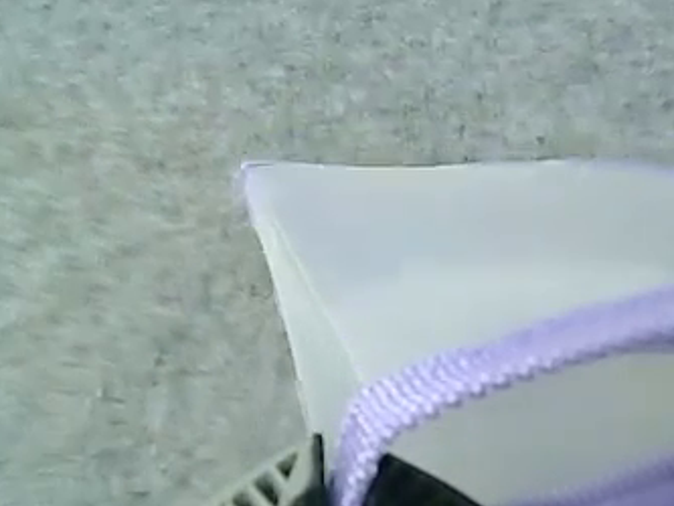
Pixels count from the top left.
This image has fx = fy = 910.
Find the depth of the point at (296,393). Answer in centimeters.
Answer: 28.4
what is the distance from camera to the point at (511,146) minus the distance to the point at (181,393)
Answer in centimeters.
Answer: 4.6
Compute the depth of the point at (185,280) in camera coordinates. Answer in centimeters.
Answer: 31.4
How far is the point at (185,280) located from the point at (511,146) in centimeters?
Answer: 12.6
Please determine how far apart the point at (63,158) and the point at (652,138) are. Answer in centimeters.
Answer: 21.8
Estimate the distance from the camera to the point at (63,158). Answer in centimeters.
Answer: 35.4
Based on this photo, what's the distance between the point at (296,393) and the point at (181,393) in centimeters?
Answer: 3.6
